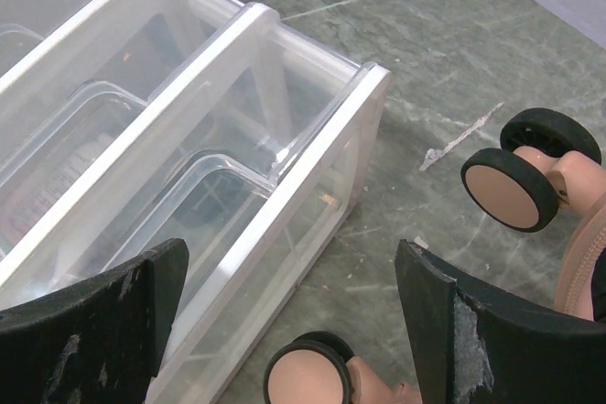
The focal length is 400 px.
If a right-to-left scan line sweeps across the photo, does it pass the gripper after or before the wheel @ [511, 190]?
after
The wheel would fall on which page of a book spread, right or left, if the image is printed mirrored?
left
